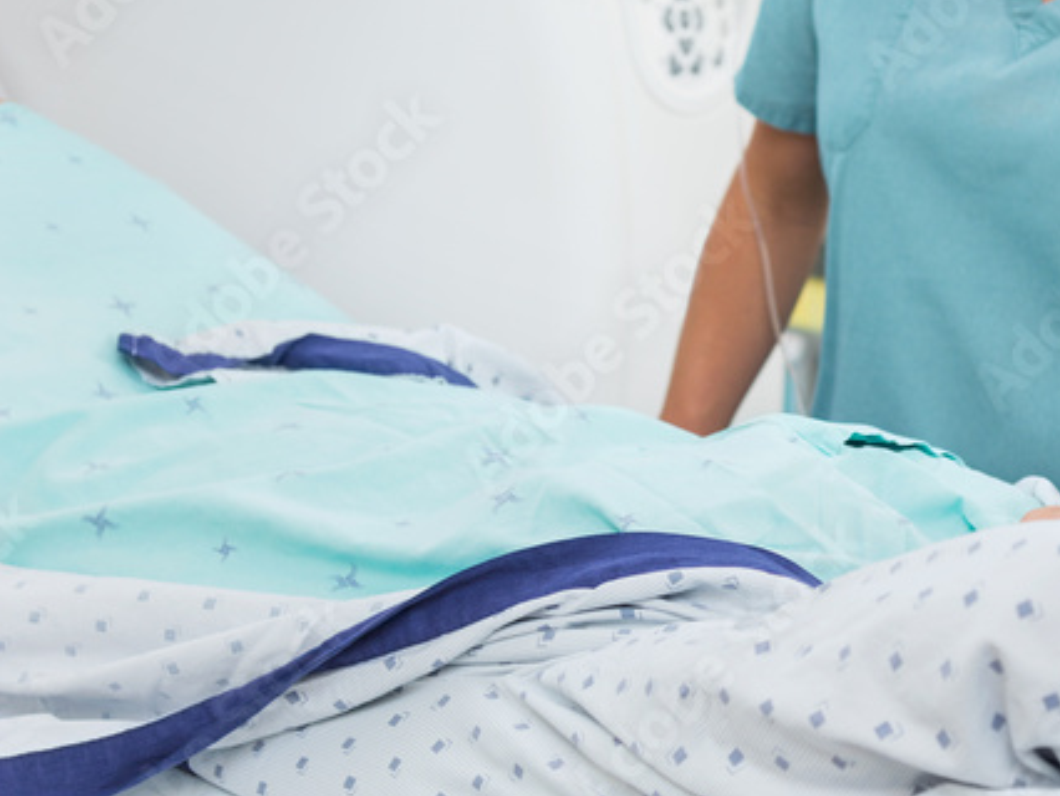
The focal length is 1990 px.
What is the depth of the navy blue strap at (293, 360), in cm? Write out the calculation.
Endpoints: (121, 356), (439, 360)
Actual span: about 22.7 cm
Apparent span = sqrt((439 - 121)^2 + (360 - 356)^2) = 318 px
Depth = focal length * actual span / apparent span = 1990 * 22.7 / 318 = 142.1 cm
